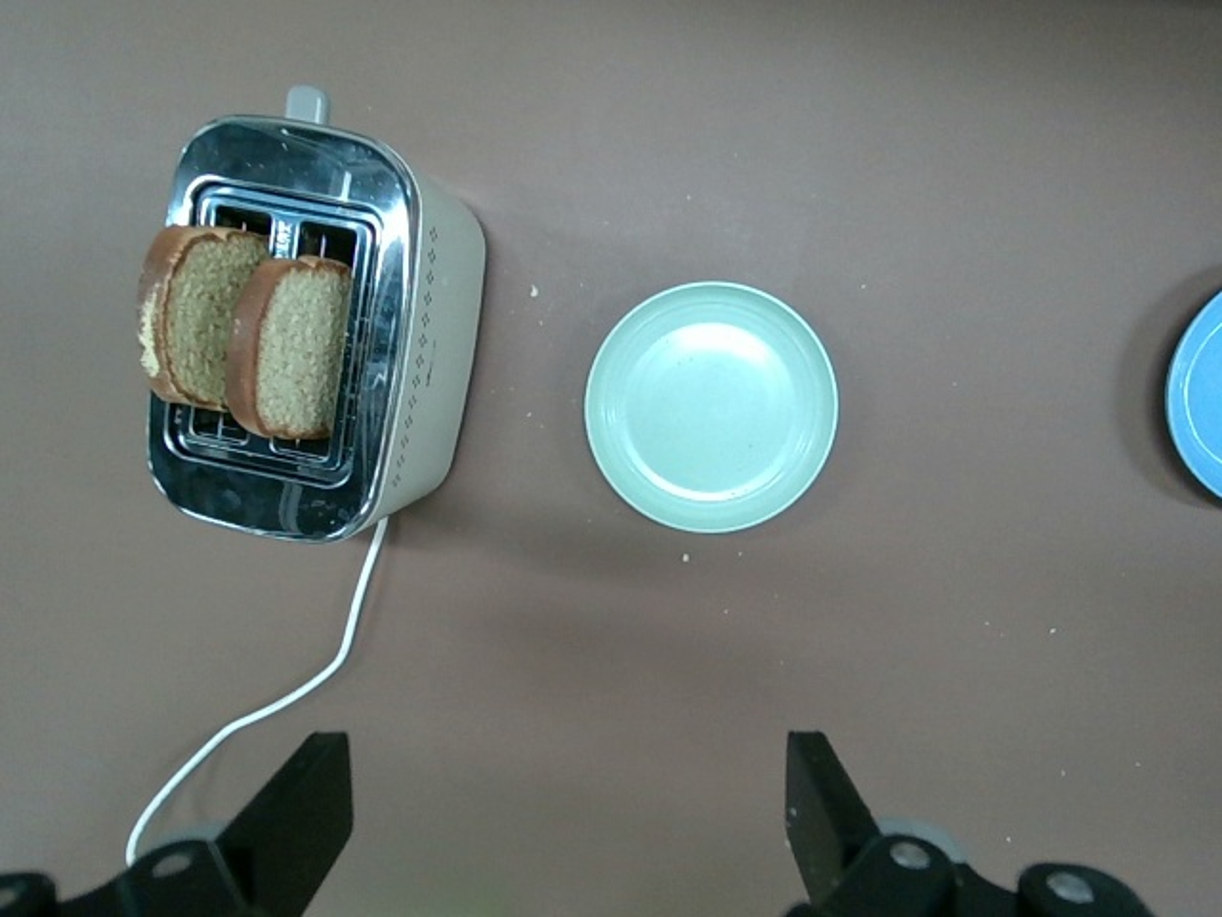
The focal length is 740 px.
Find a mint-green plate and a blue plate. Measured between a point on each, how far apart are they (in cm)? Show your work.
Mint-green plate: at (711, 392), depth ≈ 59.9 cm
Blue plate: at (1194, 381), depth ≈ 57.2 cm
Difference across the image ≈ 37.4 cm
Depth difference = 59.9 - 57.2 = 2.7 cm
Distance = sqrt(difference across the image^2 + depth difference^2) = sqrt(37.4^2 + 2.7^2) = 37.5 cm
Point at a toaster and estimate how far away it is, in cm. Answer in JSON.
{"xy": [329, 191], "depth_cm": 42.4}
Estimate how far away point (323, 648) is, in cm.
66.0
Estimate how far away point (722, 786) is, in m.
0.654
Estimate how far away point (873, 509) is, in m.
0.612
